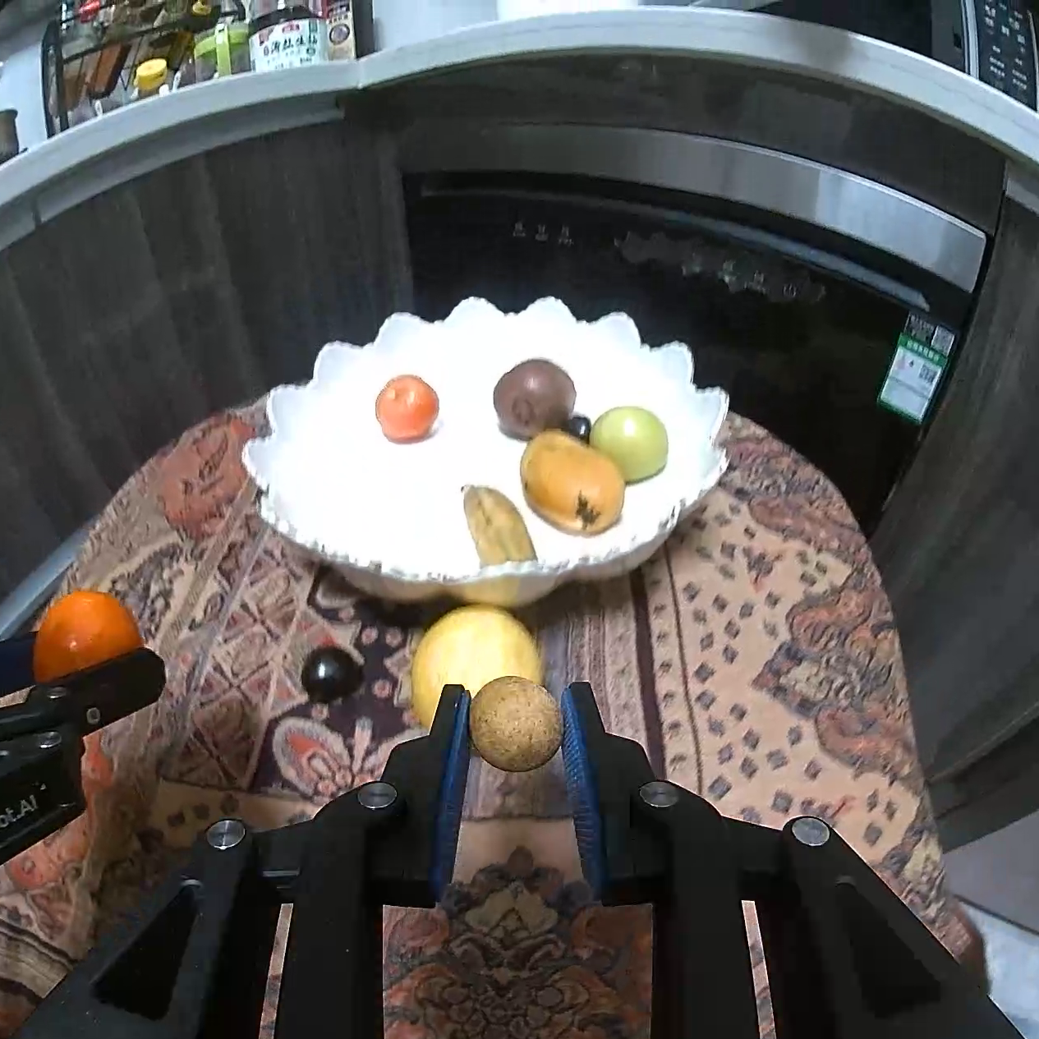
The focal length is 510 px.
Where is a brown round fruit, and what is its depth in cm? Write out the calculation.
Position in the image: (533, 397)
Endpoints: (495, 409), (575, 387)
Span in the image = sqrt((575 - 495)^2 + (409 - 387)^2) = 83 px
True span ≈ 5.5 cm
Depth = focal length * true span / span in the image = 510 * 5.5 / 83 = 33.8 cm
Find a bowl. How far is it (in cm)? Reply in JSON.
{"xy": [310, 410], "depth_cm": 32.1}
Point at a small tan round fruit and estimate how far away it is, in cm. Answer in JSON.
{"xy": [515, 724], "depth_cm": 10.6}
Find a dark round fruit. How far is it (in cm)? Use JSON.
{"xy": [331, 674], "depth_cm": 22.2}
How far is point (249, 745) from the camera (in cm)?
21.3
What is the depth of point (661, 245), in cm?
36.3
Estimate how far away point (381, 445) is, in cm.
35.0
